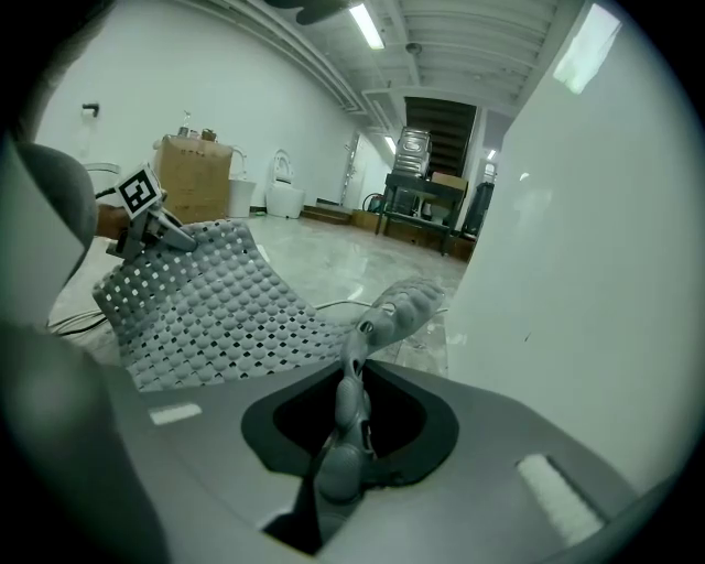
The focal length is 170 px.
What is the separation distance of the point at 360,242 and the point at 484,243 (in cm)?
107.5

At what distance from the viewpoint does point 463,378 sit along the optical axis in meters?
0.213

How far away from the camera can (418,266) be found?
105.8 centimetres

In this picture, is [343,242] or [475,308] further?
[343,242]

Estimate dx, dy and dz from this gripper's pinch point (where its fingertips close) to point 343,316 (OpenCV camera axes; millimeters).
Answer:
(-20, 35, 285)

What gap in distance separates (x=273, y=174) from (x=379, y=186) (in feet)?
13.095

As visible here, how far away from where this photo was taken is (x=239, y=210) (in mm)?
1398

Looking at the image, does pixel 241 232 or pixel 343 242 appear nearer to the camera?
pixel 241 232

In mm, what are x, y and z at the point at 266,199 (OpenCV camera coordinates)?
(-1274, -1156, 2106)

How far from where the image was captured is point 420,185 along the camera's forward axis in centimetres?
169.6

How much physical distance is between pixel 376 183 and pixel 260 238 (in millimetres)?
4950

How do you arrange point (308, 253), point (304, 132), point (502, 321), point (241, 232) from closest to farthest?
point (502, 321)
point (241, 232)
point (308, 253)
point (304, 132)

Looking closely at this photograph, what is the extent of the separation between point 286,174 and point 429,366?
266.9cm

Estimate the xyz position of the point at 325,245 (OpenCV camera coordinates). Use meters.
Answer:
(-0.178, -0.215, 1.008)

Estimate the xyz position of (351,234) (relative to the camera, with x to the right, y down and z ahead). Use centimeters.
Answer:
(-2.5, -48.7, 172.8)

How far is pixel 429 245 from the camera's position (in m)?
2.260

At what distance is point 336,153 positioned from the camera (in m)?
2.952

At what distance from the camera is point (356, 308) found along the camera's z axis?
0.435 meters

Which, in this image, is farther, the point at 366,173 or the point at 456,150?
the point at 366,173

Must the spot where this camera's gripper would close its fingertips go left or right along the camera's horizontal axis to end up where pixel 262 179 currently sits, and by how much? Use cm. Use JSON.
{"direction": "left", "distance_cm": 125.2}

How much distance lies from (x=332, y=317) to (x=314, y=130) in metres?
3.260

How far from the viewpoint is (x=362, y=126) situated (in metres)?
3.051

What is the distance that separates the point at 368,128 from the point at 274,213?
3.234 meters

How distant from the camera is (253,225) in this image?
3.880 ft

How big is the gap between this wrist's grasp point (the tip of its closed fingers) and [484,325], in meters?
0.243

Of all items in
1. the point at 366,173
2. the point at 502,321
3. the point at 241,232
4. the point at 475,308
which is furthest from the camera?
the point at 366,173

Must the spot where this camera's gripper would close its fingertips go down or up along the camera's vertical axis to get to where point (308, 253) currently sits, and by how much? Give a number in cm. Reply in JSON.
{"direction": "up", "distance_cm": 17.6}
